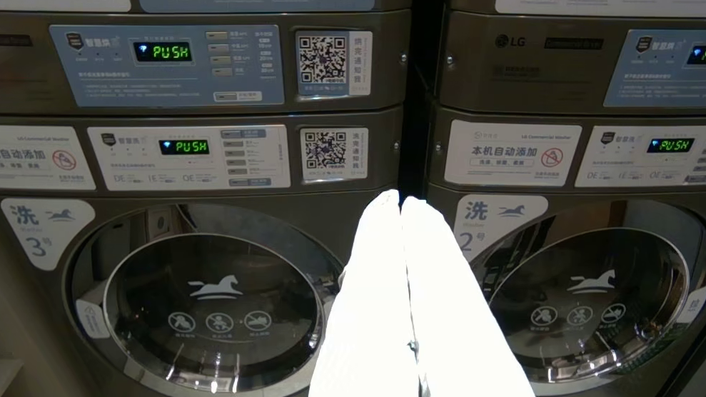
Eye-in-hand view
[request] Which side of the image would the instruction sticker at (501, 153) move toward on its way to the QR sticker at (333, 146), the left or the right? Return JSON.
[reply] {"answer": "left"}
[request] Robot gripper fingers open to 0.06 m: is the QR sticker at (333, 146) too wide to fit between them? Return JSON.
[reply] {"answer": true}
